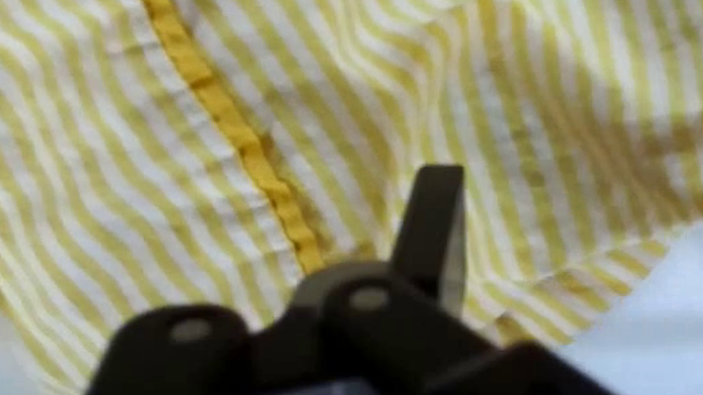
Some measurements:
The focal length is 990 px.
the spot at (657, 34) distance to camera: 0.235 meters.
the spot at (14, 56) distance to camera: 0.258 meters.
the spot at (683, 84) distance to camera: 0.243 meters.
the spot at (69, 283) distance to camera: 0.289 meters.
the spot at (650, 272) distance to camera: 0.295 meters.
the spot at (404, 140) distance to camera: 0.268 meters.
